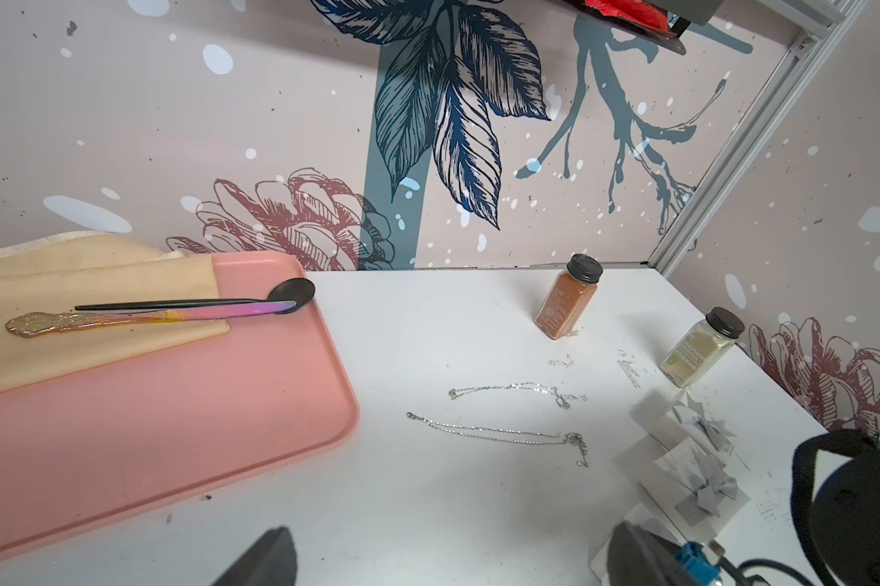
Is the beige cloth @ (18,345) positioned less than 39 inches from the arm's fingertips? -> Yes
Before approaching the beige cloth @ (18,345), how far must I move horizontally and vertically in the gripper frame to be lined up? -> 13.8 inches left / 2.7 inches down
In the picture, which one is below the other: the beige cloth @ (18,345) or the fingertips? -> The fingertips
